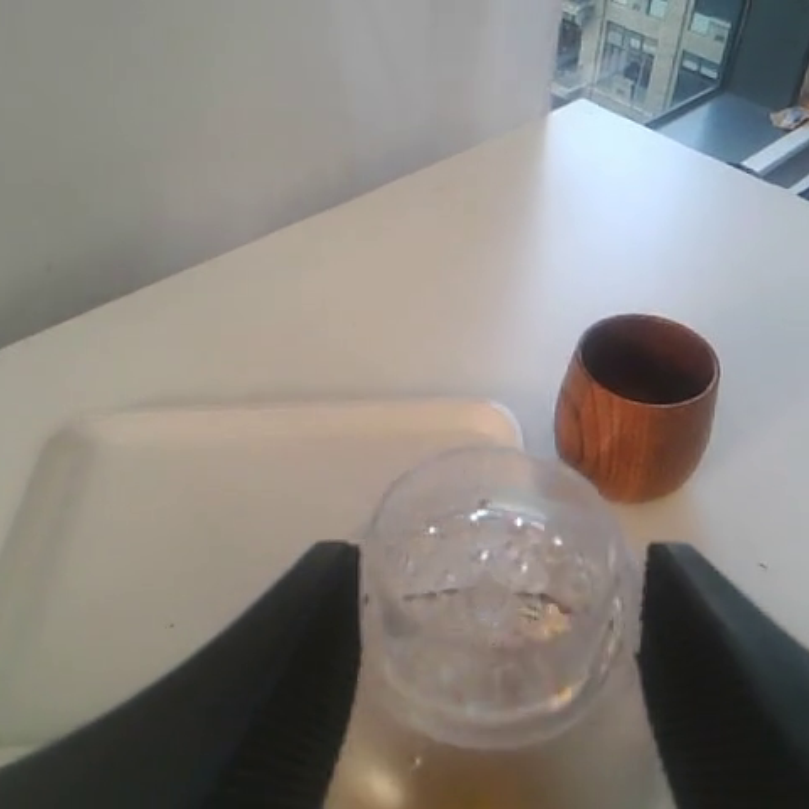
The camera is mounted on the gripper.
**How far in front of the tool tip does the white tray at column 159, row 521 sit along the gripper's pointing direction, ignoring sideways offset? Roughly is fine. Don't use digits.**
Two hundred forty-three millimetres

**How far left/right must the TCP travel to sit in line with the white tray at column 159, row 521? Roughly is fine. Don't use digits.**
Left: one hundred fifty-seven millimetres

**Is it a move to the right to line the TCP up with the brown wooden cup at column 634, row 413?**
Yes

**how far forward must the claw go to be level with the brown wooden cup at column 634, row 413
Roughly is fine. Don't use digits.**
Two hundred thirty-three millimetres

